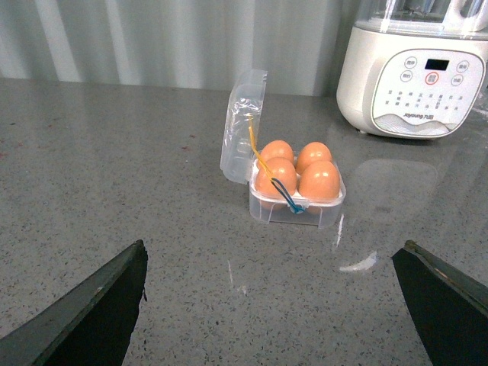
Prompt: Should you shift left or right to be lined up with the box seen at (241, 103)?
Options: right | left
Response: left

Prompt: Would the box seen at (241, 103) remain out ahead of the end effector after it moves 100 mm forward?
Options: No | Yes
Response: Yes

